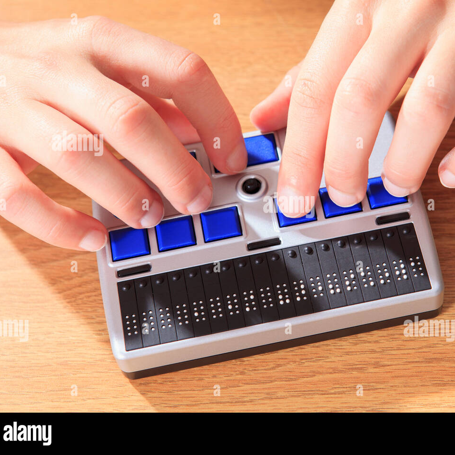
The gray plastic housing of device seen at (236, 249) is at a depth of 27.6 centimetres.
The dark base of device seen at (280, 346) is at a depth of 27.4 centimetres.
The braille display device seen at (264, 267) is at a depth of 27.2 centimetres.
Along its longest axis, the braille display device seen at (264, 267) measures 12.4 centimetres.
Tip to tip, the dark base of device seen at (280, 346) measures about 12.0 centimetres.
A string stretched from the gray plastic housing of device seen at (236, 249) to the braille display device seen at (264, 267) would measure 1.3 centimetres.
